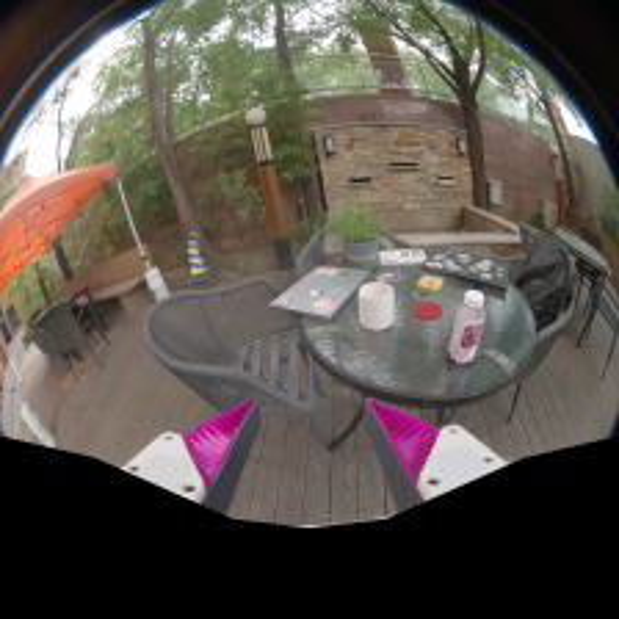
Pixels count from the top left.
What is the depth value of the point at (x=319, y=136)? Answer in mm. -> Estimated at 2922 millimetres.
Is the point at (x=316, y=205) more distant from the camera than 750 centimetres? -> no
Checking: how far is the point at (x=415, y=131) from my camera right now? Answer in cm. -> Estimated at 272.0 centimetres.
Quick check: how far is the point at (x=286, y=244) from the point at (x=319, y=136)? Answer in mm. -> About 1818 millimetres, straight-line.
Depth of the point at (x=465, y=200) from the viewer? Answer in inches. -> Approximately 126.8 inches.
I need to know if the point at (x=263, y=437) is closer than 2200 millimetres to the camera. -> yes
